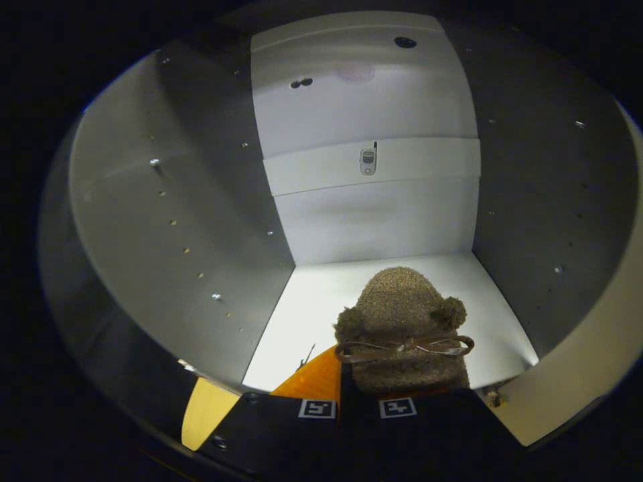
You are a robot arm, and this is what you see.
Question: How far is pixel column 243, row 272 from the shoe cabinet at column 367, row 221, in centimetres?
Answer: 21.3

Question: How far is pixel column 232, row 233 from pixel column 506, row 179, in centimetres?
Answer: 35.1

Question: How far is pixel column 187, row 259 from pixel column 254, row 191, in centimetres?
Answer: 16.9

